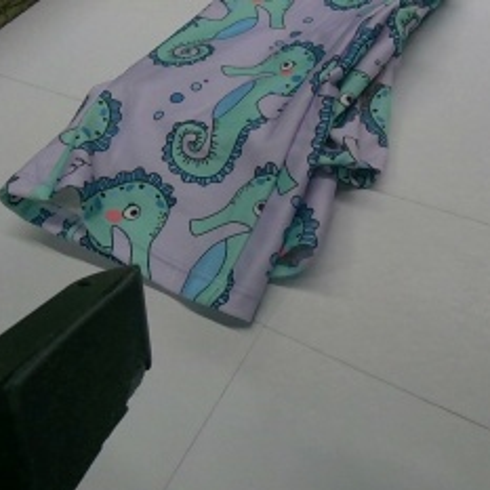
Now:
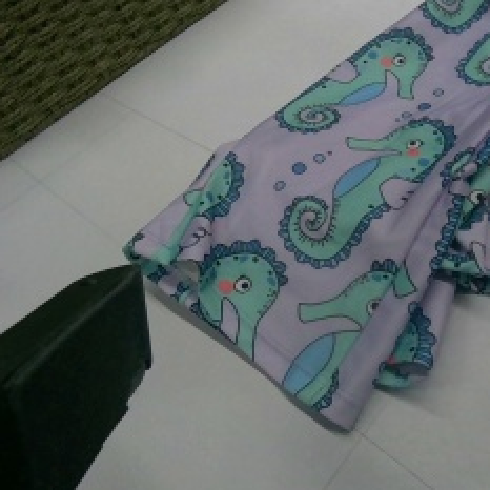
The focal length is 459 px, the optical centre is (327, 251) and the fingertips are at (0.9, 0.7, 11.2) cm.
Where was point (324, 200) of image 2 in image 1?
[204, 122]
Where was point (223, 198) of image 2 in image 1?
[102, 134]
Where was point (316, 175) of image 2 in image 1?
[194, 102]
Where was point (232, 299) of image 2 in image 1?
[122, 226]
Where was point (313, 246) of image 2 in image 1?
[198, 166]
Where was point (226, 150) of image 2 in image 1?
[99, 89]
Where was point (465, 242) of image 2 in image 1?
[339, 138]
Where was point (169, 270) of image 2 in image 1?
[53, 211]
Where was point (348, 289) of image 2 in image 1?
[234, 197]
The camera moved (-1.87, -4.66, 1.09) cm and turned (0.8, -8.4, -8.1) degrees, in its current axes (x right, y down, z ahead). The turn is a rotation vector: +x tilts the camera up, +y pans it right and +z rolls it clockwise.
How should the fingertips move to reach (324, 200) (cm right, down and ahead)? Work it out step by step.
In image 1: (204, 122)
Lens distortion: small
Without the rotation = (204, 122) rotated by (-0.8, 8.4, 8.1) degrees = (292, 121)
Parallax in y = 121 - 200 = -79 px
Pixels from centre = 121 - 251 = -130 px
Depth = (focal length * move down - pixels from centre * move ahead) / parallax = (459 * (-4.66) - (-130) * 1.09) / (-79) = (-2138.94 - (-141.7)) / (-79) = -1997.24 / (-79) = 25.3 cm
Right of the camera = (x - centre x) * depth / focal length = (324 - 327) * 25.3 / 459 = -0.2 cm
Down from the camera = (y - centre y) * depth / focal length = (200 - 251) * 25.3 / 459 = -2.8 cm
Offset = (right, down, depth) - fingertips = (-0.2, -2.8, 25.3) - (0.9, 0.7, 11.2) = (-1.1, -3.5, 14.1) cm
Between the fingers? no
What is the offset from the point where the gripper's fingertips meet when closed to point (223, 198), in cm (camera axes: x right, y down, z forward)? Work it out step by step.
In image 1: (102, 134)
Lens distortion: small
Without the rotation = (102, 134) rotated by (-0.8, 8.4, 8.1) degrees = (198, 123)
Parallax in y = 123 - 198 = -75 px
Pixels from centre = 123 - 251 = -128 px
Depth = (focal length * move down - pixels from centre * move ahead) / parallax = (459 * (-4.66) - (-128) * 1.09) / (-75) = (-2138.94 - (-139.52)) / (-75) = -1999.42 / (-75) = 26.7 cm
Right of the camera = (x - centre x) * depth / focal length = (223 - 327) * 26.7 / 459 = -6.0 cm
Down from the camera = (y - centre y) * depth / focal length = (198 - 251) * 26.7 / 459 = -3.1 cm
Offset = (right, down, depth) - fingertips = (-6.0, -3.1, 26.7) - (0.9, 0.7, 11.2) = (-6.9, -3.8, 15.5) cm
Between the fingers? no
